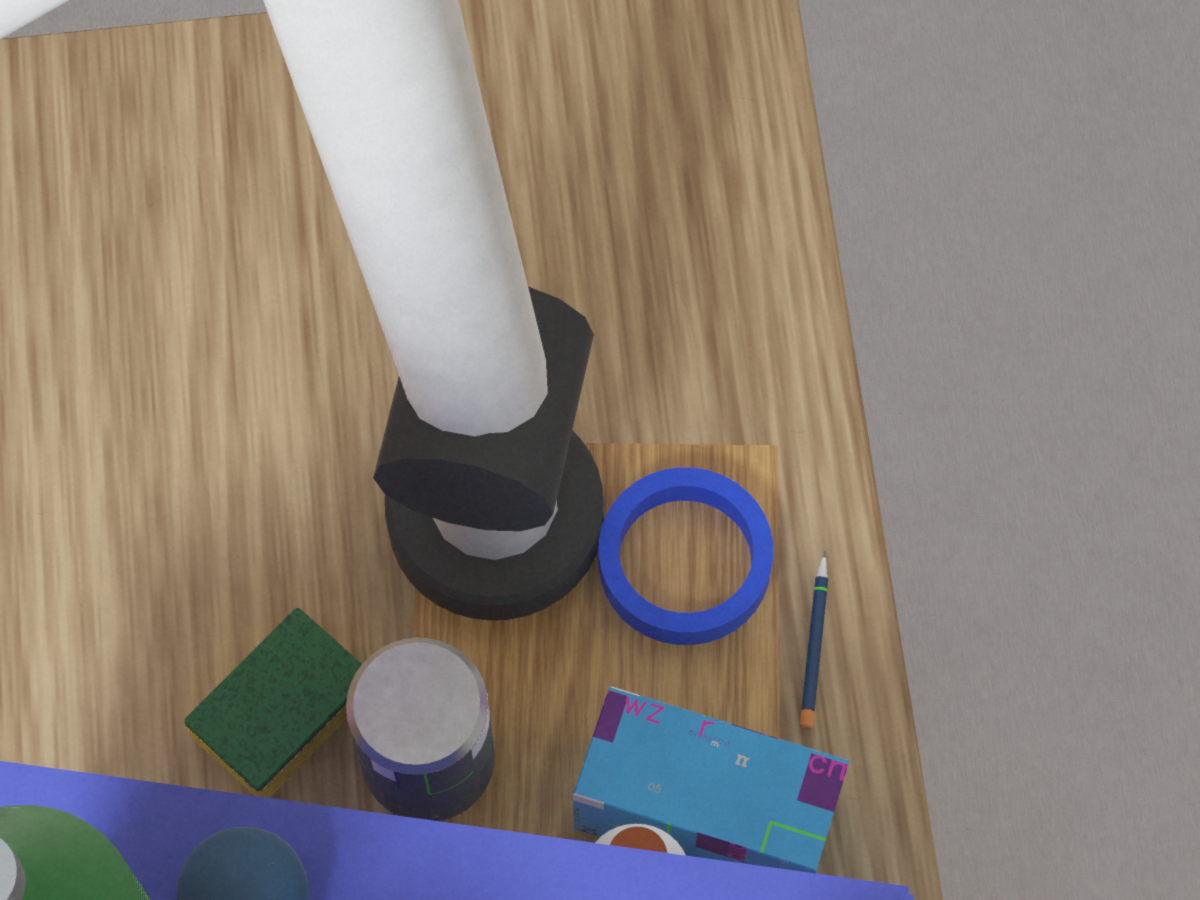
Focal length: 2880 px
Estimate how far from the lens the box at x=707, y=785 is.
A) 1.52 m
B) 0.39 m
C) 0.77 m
A)
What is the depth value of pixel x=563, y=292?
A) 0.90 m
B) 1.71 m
B)
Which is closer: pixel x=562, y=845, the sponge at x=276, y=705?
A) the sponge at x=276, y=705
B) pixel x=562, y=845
B)
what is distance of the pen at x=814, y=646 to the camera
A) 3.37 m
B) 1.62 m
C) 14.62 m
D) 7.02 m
B)
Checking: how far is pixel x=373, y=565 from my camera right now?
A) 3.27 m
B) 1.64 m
B)
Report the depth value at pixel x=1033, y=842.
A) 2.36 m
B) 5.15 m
A)
